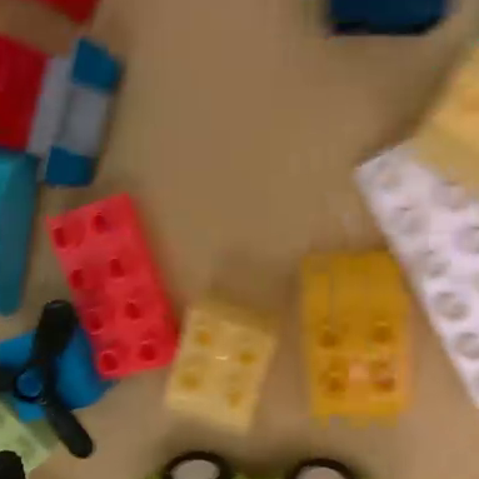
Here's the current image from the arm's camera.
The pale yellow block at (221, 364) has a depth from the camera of 17 centimeters.
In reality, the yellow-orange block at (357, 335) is 3 centimeters wide.
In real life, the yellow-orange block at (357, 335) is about 6 centimeters long.
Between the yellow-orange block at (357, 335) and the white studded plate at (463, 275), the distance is 4 centimeters.
